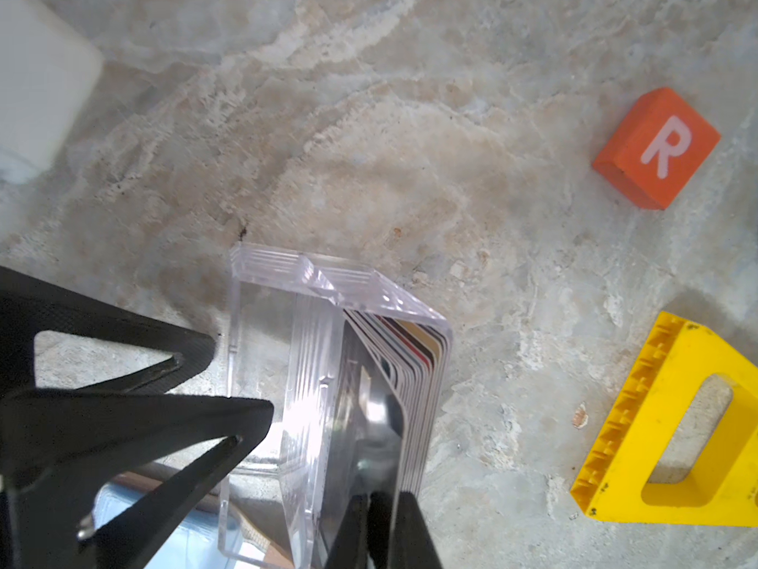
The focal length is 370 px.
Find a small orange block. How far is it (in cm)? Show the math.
Pixel: (665, 139)
Edges: (622, 121), (691, 176)
Span in pixels = sqrt((691 - 622)^2 + (176 - 121)^2) = 88 px
Physical span ≈ 3.2 cm
Distance from the camera = focal length * physical span / span in pixels = 370 * 3.2 / 88 = 13.5 cm
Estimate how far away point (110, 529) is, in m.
0.107
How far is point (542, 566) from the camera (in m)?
0.203
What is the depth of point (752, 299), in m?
0.168
